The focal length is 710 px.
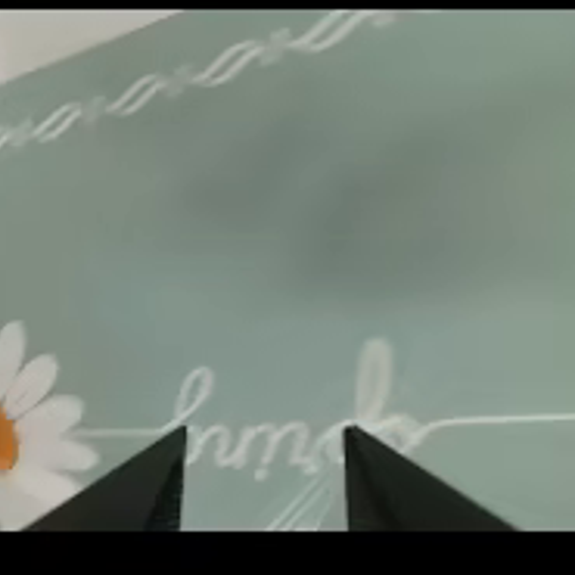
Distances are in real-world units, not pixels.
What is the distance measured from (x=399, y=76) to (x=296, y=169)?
0.039 meters

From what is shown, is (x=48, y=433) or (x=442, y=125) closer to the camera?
(x=442, y=125)

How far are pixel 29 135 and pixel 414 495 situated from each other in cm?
18.7

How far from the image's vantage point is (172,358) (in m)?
0.246

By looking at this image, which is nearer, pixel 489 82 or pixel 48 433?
pixel 489 82

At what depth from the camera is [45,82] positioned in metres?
0.246

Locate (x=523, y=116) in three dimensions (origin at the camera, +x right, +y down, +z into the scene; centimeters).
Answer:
(5.9, -4.2, 18.1)

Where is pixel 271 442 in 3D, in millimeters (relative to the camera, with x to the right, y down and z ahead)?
(-5, 52, 235)

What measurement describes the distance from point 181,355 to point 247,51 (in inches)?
4.01

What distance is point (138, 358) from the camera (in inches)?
9.99

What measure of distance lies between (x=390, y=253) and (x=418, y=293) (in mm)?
14

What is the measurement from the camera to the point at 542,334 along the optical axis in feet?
0.624

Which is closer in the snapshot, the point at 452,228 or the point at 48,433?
the point at 452,228

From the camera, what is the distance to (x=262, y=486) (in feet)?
0.790

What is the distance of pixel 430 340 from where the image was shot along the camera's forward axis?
0.668 feet

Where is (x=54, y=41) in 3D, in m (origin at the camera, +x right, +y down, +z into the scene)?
(-0.079, -0.083, 0.241)

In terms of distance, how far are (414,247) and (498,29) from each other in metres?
0.058

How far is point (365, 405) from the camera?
217 millimetres

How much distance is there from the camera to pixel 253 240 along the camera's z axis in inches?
8.75

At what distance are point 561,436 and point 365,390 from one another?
55mm

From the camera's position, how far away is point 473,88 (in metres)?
0.185
